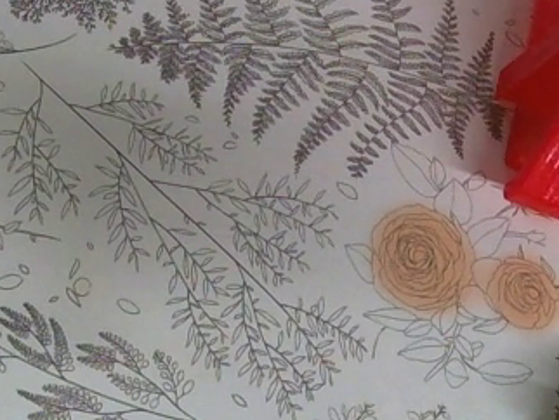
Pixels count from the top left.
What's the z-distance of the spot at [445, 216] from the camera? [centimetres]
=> approx. 26.3 cm
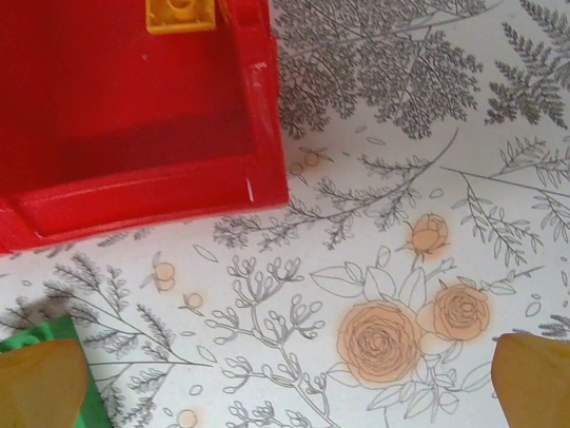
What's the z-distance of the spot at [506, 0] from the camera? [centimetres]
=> approx. 20.8 cm
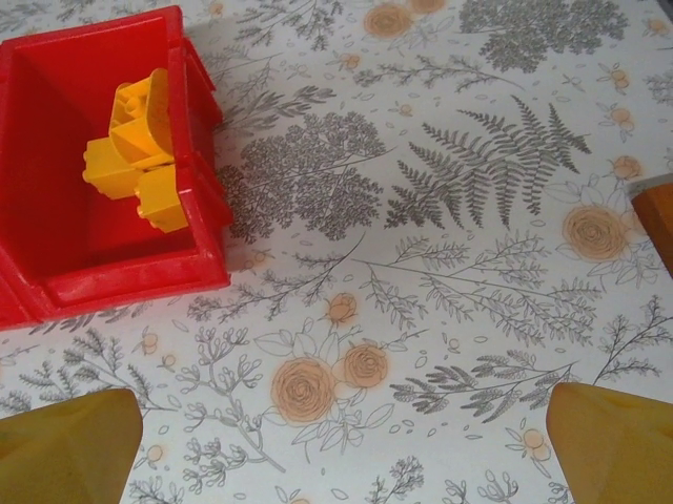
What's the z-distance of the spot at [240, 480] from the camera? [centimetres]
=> approx. 23.8 cm
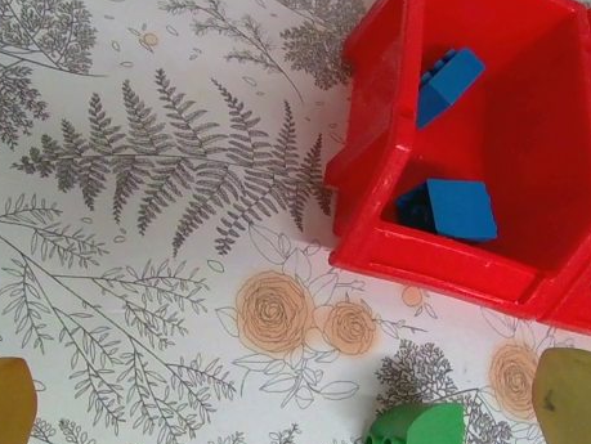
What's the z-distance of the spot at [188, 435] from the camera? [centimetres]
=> approx. 21.5 cm
